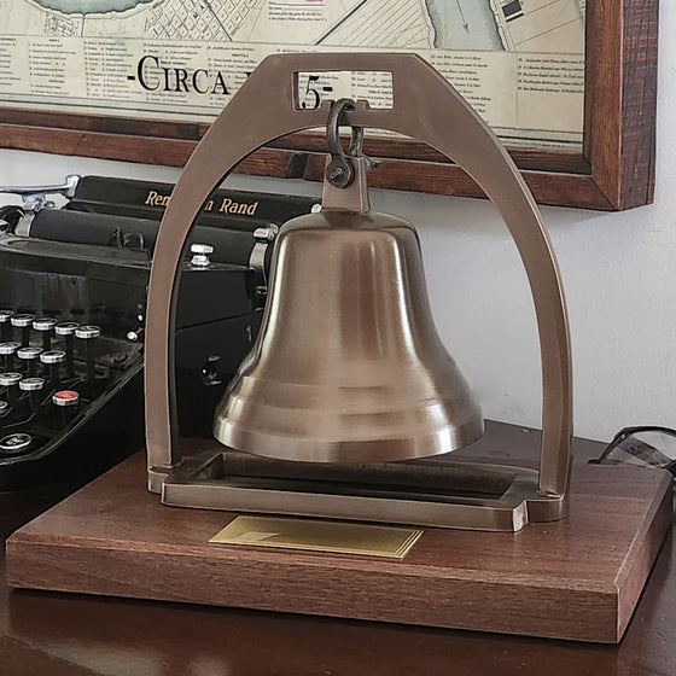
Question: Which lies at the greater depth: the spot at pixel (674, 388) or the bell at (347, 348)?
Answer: spot at pixel (674, 388)

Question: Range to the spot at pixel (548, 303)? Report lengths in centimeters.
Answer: 90.9

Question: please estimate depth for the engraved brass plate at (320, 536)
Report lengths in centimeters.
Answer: 91.7

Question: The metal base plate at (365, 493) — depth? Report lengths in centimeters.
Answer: 94.8

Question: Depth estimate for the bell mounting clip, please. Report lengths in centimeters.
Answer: 91.0

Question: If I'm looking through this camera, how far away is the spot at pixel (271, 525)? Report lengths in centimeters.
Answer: 93.3

